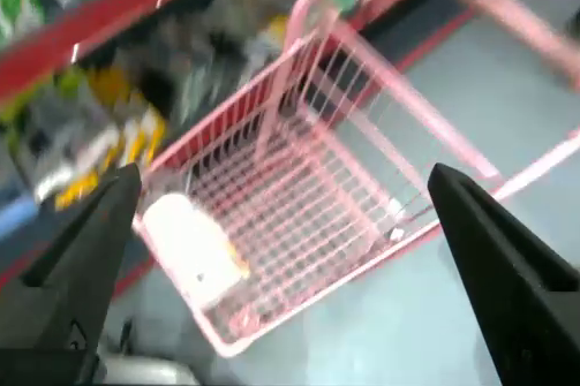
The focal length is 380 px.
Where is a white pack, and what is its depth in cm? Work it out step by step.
Position in the image: (191, 242)
Edge pixels: (153, 203), (230, 289)
Size in the image = sqrt((230 - 153)^2 + (289 - 203)^2) = 115 px
Physical size ≈ 16.9 cm
Distance = focal length * physical size / size in the image = 380 * 16.9 / 115 = 55.8 cm
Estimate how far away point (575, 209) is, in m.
1.364
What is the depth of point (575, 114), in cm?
149.2
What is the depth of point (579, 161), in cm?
141.3
